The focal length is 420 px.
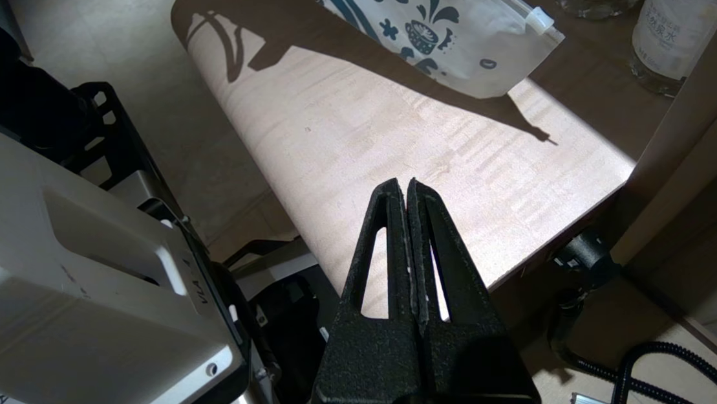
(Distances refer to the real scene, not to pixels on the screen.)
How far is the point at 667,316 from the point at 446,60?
864 millimetres

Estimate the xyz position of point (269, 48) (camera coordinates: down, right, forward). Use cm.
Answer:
(-15.1, -8.7, 41.1)

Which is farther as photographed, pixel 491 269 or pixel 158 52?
pixel 158 52

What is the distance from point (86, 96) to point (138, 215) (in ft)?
1.027

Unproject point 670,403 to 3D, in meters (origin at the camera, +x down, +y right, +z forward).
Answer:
(0.390, 0.604, 0.778)

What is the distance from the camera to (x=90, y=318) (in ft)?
0.906

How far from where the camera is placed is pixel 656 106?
0.272m

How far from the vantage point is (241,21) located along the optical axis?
443mm

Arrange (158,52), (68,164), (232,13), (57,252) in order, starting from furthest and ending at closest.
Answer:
(158,52)
(68,164)
(232,13)
(57,252)

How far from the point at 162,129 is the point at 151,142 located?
0.216 feet

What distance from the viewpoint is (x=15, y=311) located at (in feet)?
0.786

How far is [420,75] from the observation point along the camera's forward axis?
34.0 centimetres

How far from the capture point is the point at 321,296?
903 millimetres

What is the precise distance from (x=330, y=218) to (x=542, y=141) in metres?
0.162

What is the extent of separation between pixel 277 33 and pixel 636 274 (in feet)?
2.813

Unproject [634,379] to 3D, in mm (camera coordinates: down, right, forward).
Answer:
(355, 552, 806)

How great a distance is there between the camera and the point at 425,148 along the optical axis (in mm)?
313

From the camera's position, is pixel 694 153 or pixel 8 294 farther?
pixel 8 294

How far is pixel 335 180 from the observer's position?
12.84 inches

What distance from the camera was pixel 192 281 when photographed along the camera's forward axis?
1.429 feet

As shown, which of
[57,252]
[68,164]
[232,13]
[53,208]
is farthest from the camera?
[68,164]

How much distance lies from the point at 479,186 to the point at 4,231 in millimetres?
291

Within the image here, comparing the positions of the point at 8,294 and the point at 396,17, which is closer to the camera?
the point at 8,294
